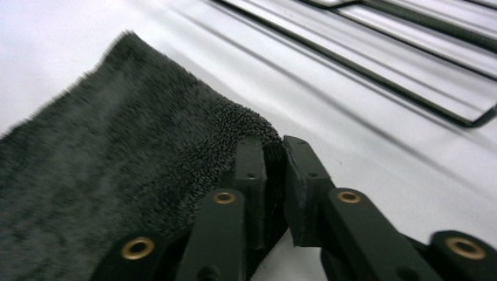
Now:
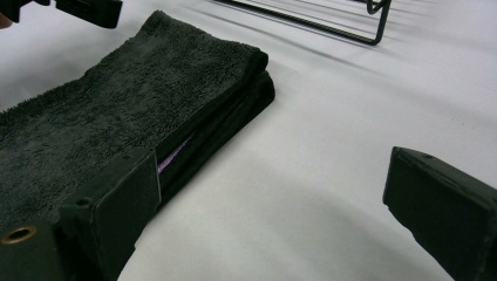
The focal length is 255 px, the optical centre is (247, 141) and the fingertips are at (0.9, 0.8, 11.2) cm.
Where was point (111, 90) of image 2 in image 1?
[57, 178]
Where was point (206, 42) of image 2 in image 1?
[201, 103]
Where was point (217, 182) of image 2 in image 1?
out of view
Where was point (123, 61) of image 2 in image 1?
[74, 124]
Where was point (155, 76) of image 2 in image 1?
[120, 165]
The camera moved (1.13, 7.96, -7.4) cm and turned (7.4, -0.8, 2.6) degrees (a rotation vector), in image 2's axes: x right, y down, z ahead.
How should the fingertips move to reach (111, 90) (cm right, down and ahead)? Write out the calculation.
In image 1: (57, 178)
Lens distortion: small
With the camera's turn undone = (57, 178) rotated by (-7.4, 0.8, -2.6) degrees = (60, 221)
Disparity in y = 221 - 90 = 131 px
Pixels from centre = 221 - 141 = 80 px
Depth = (focal length * move down - pixels from centre * move ahead) / disparity = (255 * 7.96 - 80 * (-7.4)) / 131 = (2029.8 - (-592)) / 131 = 2621.8 / 131 = 20.0 cm
Right of the camera = (x - centre x) * depth / focal length = (111 - 247) * 20.0 / 255 = -10.7 cm
Down from the camera = (y - centre y) * depth / focal length = (90 - 141) * 20.0 / 255 = -4.0 cm
Offset = (right, down, depth) - fingertips = (-10.7, -4.0, 20.0) - (0.9, 0.8, 11.2) = (-11.6, -4.8, 8.8) cm
If I closed now, would that point be between the fingertips? no
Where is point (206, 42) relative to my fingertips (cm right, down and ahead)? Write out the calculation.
In image 1: (201, 103)
Lens distortion: small
With the camera's turn undone = (201, 103) rotated by (-7.4, 0.8, -2.6) degrees = (204, 138)
Disparity in y = 138 - 42 = 96 px
Pixels from centre = 138 - 141 = -3 px
Depth = (focal length * move down - pixels from centre * move ahead) / disparity = (255 * 7.96 - (-3) * (-7.4)) / 96 = (2029.8 - 22.2) / 96 = 2007.6 / 96 = 20.9 cm
Right of the camera = (x - centre x) * depth / focal length = (206 - 247) * 20.9 / 255 = -3.4 cm
Down from the camera = (y - centre y) * depth / focal length = (42 - 141) * 20.9 / 255 = -8.1 cm
Offset = (right, down, depth) - fingertips = (-3.4, -8.1, 20.9) - (0.9, 0.8, 11.2) = (-4.3, -8.9, 9.7) cm
If I closed now, would that point be between the fingertips? no
